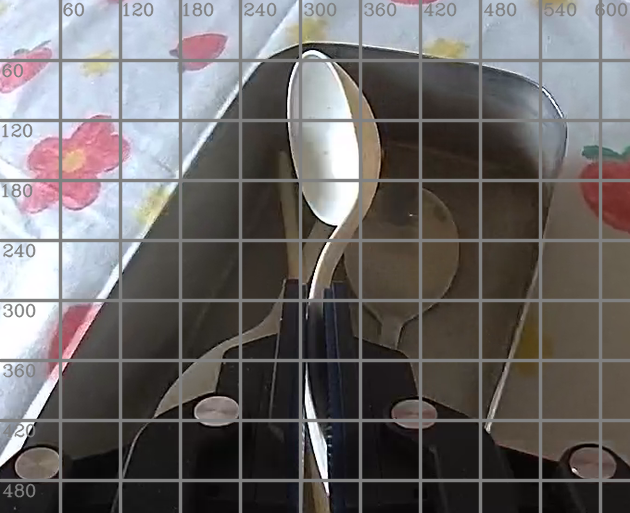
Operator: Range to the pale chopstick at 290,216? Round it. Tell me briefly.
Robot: Approximately 23 centimeters.
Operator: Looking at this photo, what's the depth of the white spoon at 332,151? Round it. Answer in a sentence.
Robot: It's 17 centimeters away.
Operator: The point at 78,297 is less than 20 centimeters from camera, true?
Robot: No.
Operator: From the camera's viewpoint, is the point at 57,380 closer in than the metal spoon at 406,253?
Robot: Yes.
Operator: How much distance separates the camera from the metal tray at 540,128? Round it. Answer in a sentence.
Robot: The depth is 19 centimeters.
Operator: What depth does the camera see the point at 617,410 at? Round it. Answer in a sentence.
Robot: That's 18 centimeters.
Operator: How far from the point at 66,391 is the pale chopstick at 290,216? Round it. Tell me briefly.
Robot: Somewhere around 11 centimeters.
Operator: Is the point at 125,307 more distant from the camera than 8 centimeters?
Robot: Yes.
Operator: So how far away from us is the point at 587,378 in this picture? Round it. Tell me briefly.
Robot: Depth: 19 centimeters.
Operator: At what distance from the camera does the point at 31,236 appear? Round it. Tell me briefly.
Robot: 27 centimeters from the camera.
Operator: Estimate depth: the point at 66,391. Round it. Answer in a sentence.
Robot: Its depth is about 16 centimeters.
